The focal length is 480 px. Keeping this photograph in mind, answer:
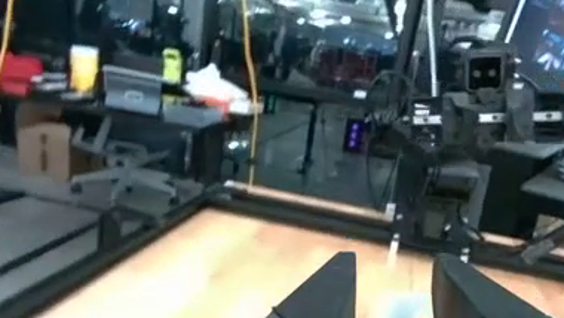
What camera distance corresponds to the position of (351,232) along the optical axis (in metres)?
0.756

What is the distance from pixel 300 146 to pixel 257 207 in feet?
8.955

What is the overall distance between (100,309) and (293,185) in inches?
113.48

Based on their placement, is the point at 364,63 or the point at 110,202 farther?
the point at 364,63

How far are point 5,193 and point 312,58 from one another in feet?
6.742

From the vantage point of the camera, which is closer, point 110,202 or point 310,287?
point 310,287

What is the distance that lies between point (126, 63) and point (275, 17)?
1.396m

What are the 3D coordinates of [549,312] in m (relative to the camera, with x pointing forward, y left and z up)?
(0.562, -0.343, -0.196)

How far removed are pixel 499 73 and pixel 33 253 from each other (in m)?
2.364

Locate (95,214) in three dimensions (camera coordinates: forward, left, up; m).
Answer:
(2.892, 1.047, -0.323)

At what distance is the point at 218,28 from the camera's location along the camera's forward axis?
326.8 centimetres

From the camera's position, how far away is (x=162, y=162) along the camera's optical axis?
325.1cm

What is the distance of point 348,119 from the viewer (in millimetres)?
3433

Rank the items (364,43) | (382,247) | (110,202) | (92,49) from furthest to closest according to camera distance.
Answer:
(364,43) > (110,202) > (92,49) > (382,247)

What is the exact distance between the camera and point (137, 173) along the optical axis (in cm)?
316.2

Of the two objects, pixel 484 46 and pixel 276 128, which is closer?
pixel 484 46

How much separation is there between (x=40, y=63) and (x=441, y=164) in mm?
2186

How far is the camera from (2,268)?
2.205 m

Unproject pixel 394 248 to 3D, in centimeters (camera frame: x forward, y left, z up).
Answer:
(70.7, -17.1, -13.6)

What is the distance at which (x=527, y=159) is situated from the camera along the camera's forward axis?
3.428ft

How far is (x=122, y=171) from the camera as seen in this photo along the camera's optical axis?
3.134 metres

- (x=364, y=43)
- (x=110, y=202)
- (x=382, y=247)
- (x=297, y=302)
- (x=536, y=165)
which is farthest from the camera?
(x=364, y=43)

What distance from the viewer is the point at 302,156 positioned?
353.3cm
